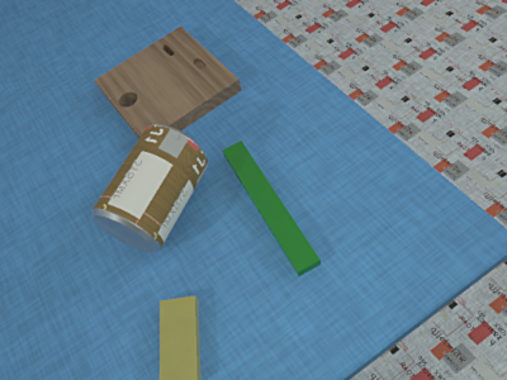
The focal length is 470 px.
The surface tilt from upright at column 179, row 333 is 90 deg.
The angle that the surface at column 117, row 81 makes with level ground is 0 deg.
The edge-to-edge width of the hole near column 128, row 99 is 2.4 cm.
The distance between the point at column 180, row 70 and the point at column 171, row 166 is 18.3 cm.
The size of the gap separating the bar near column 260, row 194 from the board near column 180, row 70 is 6.6 cm.
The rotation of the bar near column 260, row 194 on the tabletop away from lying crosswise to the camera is 63 deg.
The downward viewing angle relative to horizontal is 57 deg.
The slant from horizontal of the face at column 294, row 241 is 0 deg.
